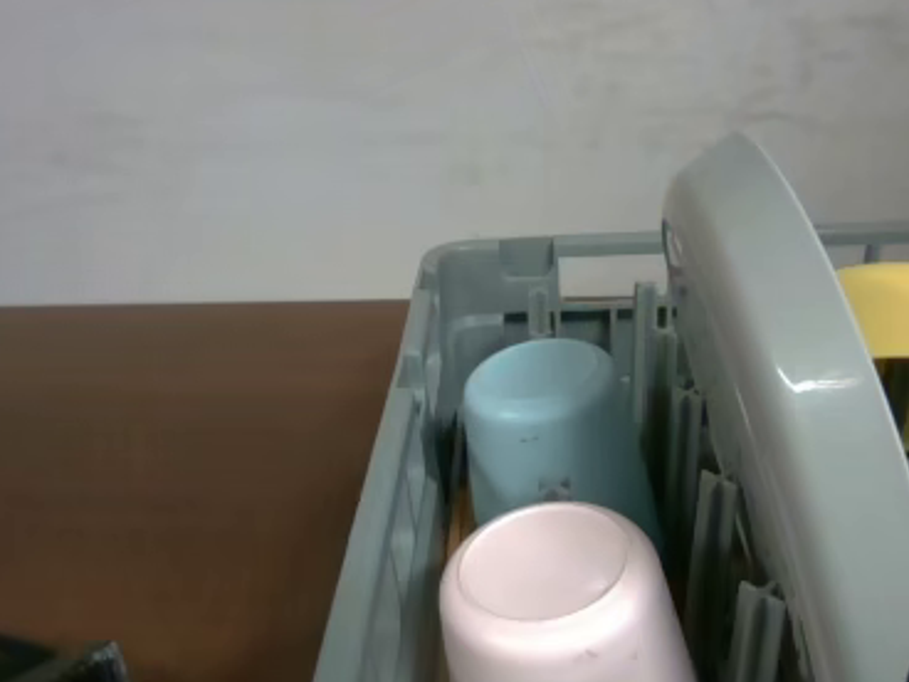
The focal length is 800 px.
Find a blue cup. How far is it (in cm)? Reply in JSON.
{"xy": [557, 418], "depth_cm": 27.5}
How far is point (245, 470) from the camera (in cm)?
43.9
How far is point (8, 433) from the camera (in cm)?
48.4
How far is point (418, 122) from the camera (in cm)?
56.6
